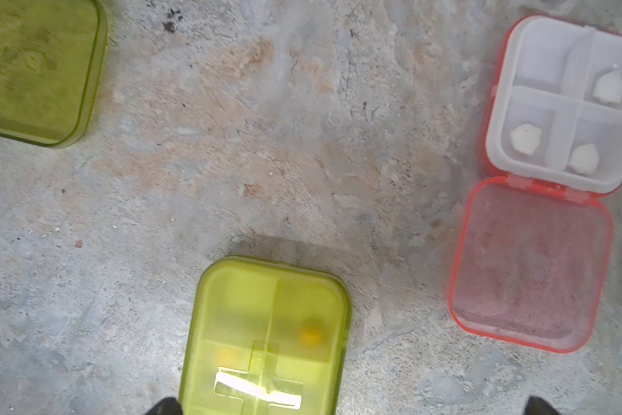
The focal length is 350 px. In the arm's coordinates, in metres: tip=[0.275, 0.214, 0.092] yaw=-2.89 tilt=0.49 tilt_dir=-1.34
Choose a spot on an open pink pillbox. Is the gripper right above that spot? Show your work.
Open pink pillbox: at (559, 109)
Where the gripper would land: (346, 339)
Gap right in the image ≈ 0.101 m
Gap up in the image ≈ 0.099 m
Image right, in the arm's axes = (cos(yaw), sin(yaw)) = (cos(-2.89), sin(-2.89)) = (-0.969, -0.249)
Image up, in the arm's axes = (-sin(yaw), cos(yaw)) = (0.249, -0.969)
Move = gap right × image right + gap up × image up = 0.101 × (-0.969, -0.249) + 0.099 × (0.249, -0.969) = (-0.073, -0.121) m
New position = tip + move = (0.275, 0.214) + (-0.073, -0.121) = (0.202, 0.093) m
Length of the move = √((-0.073)² + (-0.121)²) = 0.141 m
Lined up (within 0.02 m)? 0.141 ≥ 0.02, so no
